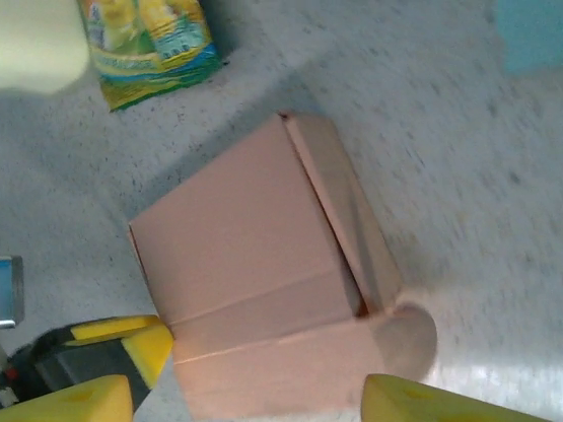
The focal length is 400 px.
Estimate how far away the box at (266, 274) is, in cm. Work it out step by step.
Real span ≈ 14.1 cm
Edges: (209, 163), (335, 410)
Span in pixels = sqrt((335 - 209)^2 + (410 - 163)^2) = 277 px
Distance = focal length * real span / span in pixels = 400 * 14.1 / 277 = 20.4 cm
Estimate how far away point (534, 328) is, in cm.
17.8
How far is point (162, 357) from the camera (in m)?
0.243
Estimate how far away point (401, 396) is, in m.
0.077
